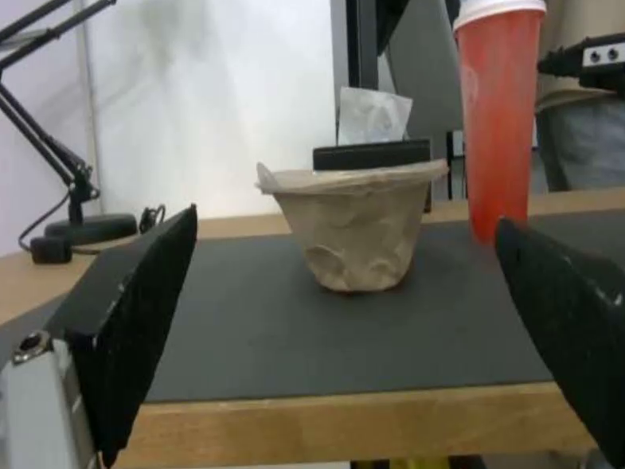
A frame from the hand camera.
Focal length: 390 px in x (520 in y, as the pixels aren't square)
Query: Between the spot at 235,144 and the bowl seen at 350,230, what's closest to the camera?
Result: the bowl seen at 350,230
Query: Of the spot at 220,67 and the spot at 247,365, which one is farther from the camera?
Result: the spot at 220,67
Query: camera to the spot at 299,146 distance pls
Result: 83.3 centimeters
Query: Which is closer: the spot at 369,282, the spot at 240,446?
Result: the spot at 240,446
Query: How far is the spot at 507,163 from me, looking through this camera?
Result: 38.4 centimeters
